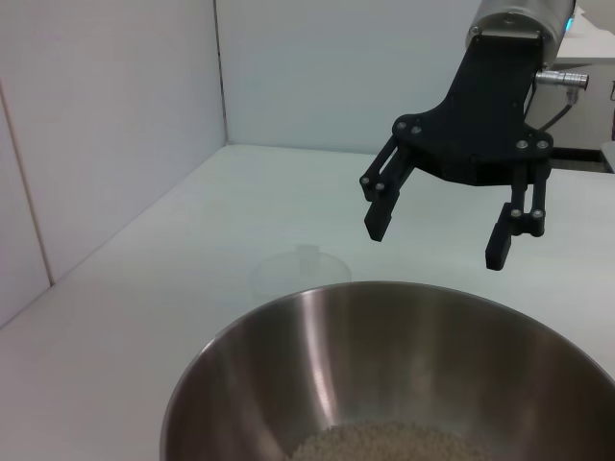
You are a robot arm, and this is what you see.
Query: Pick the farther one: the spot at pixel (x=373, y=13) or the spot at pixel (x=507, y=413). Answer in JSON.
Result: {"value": "spot at pixel (x=373, y=13)"}
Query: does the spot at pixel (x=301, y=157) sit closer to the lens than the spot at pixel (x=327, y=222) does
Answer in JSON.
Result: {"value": false}
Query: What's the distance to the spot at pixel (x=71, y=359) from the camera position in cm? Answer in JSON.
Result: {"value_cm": 45.3}
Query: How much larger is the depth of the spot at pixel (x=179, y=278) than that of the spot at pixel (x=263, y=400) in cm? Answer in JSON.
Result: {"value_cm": 20.9}
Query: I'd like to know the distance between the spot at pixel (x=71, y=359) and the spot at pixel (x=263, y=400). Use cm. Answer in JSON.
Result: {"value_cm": 18.9}
